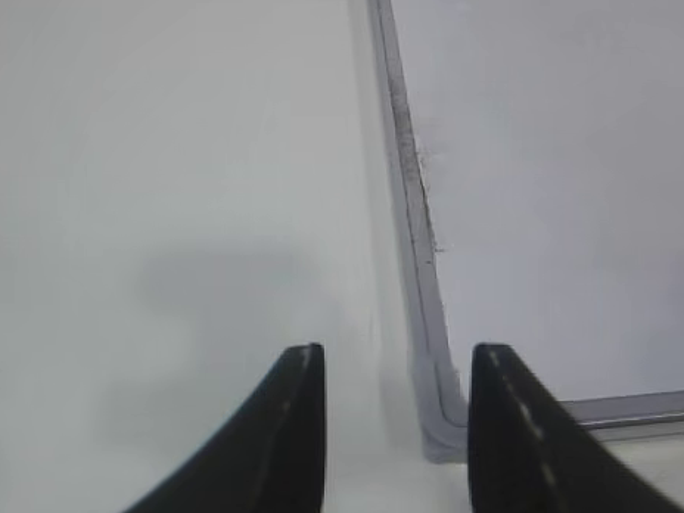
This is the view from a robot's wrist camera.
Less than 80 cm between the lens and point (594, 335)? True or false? True
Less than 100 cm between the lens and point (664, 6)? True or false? True
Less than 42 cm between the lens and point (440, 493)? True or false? True
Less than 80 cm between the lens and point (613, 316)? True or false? True
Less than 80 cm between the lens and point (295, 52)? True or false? True
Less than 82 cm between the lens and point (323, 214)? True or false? True
